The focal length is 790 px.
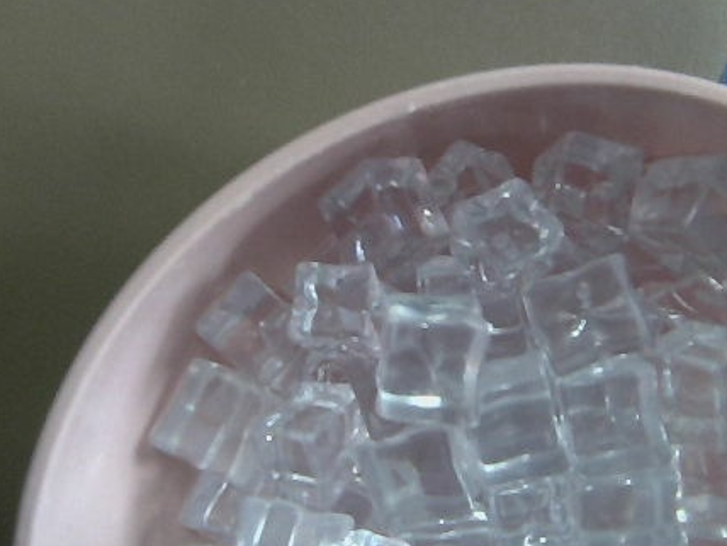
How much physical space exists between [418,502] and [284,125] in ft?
0.36

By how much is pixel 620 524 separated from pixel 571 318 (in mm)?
52

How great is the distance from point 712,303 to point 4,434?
7.86 inches

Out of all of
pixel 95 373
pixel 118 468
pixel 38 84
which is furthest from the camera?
pixel 38 84

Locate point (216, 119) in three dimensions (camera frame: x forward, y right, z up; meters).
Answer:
(0.224, -0.042, 0.044)

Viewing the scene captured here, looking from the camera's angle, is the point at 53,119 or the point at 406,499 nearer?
the point at 406,499

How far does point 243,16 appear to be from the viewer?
21.9 centimetres

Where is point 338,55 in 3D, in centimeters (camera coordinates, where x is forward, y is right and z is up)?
(22.4, -0.7, 6.3)

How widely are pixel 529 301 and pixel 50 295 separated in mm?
137

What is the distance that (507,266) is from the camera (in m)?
0.18

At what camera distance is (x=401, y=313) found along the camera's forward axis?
0.17 meters

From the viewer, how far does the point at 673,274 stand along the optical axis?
0.18 m

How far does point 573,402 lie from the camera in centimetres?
18.5

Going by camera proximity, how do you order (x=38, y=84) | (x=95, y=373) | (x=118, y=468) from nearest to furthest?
(x=95, y=373)
(x=118, y=468)
(x=38, y=84)

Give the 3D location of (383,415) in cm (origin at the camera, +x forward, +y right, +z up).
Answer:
(18.3, 0.5, -3.3)

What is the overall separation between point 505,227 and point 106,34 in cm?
12.4

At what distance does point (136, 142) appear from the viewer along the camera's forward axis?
22.3 centimetres

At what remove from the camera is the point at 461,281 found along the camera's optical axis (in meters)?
0.18

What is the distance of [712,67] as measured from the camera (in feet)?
0.78

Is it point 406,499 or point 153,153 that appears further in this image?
point 153,153

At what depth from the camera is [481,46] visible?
0.23 metres

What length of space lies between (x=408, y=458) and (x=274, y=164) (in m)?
0.09

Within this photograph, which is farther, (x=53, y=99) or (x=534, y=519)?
(x=53, y=99)
